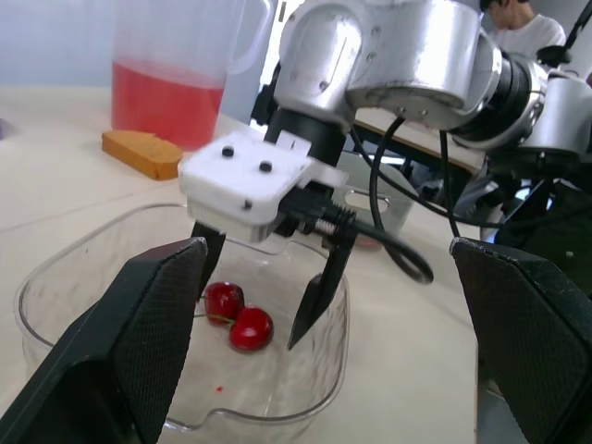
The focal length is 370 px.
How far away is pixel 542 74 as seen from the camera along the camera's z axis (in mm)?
248

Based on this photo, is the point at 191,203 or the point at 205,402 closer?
the point at 191,203

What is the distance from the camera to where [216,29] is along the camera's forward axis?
20.87 inches

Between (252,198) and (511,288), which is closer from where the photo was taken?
(511,288)

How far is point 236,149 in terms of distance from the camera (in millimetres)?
168

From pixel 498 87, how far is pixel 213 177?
190 millimetres

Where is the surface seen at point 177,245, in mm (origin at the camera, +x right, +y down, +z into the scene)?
(-29, 5, 88)

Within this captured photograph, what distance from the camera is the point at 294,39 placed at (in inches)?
7.69

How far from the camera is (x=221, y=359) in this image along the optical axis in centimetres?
24.4

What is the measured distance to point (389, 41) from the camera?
0.600 ft

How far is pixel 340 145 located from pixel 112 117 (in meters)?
0.469

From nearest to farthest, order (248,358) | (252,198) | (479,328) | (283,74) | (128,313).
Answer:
(128,313) → (479,328) → (252,198) → (283,74) → (248,358)

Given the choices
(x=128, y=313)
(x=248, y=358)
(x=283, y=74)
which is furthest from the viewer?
(x=248, y=358)

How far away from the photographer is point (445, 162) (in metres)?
0.294

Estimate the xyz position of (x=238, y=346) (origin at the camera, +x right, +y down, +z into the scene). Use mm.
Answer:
(-42, 84, 248)

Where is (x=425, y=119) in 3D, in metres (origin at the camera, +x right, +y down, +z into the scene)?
(0.076, -0.063, 0.220)

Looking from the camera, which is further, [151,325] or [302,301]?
[302,301]

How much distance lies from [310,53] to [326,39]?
11 millimetres

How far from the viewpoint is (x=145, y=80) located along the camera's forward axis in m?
0.503

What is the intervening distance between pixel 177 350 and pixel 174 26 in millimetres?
528

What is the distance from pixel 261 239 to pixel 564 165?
23.9 centimetres

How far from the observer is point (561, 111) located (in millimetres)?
254

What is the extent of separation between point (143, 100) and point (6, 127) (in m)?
0.171
